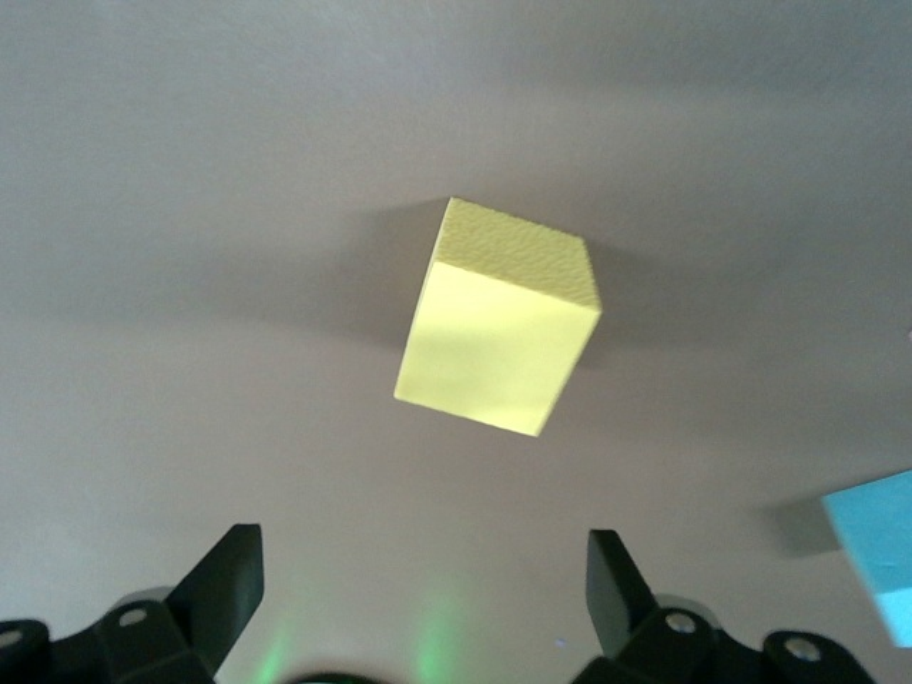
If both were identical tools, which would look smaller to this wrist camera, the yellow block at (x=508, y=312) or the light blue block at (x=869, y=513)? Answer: The light blue block
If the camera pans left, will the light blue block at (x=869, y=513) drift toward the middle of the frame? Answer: No
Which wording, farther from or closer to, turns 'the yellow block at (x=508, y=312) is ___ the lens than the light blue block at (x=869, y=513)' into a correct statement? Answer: Closer to
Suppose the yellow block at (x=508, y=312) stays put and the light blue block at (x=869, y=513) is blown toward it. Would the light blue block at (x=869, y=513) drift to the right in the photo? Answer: No
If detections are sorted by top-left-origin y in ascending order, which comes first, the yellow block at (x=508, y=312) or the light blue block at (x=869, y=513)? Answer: The yellow block
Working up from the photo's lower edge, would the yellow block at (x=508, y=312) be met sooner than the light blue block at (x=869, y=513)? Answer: No
